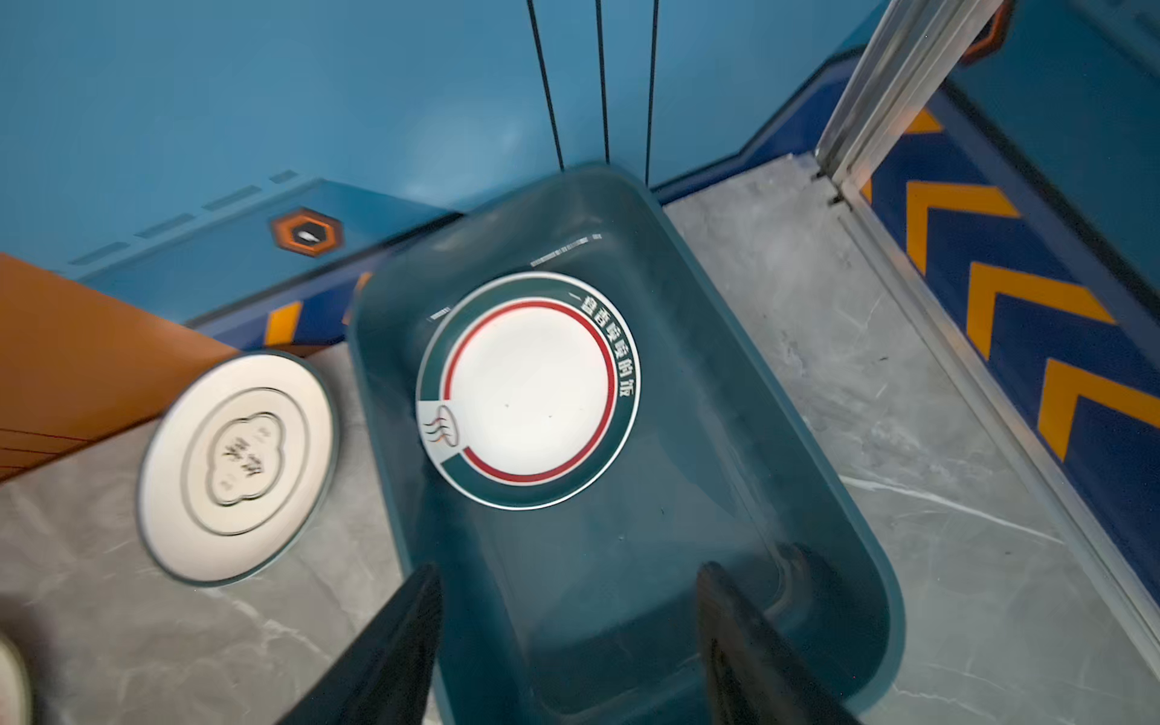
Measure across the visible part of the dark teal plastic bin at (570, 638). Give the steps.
True size ≈ 25.2 cm
Edges: (392, 530), (799, 417)
Apparent size = √((799 − 392)² + (530 − 417)²) = 422 px
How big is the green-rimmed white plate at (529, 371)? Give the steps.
True size ≈ 18.0 cm
Edges: (528, 272), (528, 509)
Apparent size = 509 − 272 = 237 px
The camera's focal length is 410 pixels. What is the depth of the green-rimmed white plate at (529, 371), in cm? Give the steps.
Depth = focal length × true size ÷ apparent size = 410 × 18.0 ÷ 237 = 31.1 cm
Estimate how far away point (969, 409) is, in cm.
29.4
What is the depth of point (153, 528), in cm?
33.7
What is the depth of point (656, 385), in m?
0.32
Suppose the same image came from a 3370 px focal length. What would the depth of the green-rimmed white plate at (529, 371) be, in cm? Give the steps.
Depth = focal length × true size ÷ apparent size = 3370 × 18.0 ÷ 237 = 255.9 cm
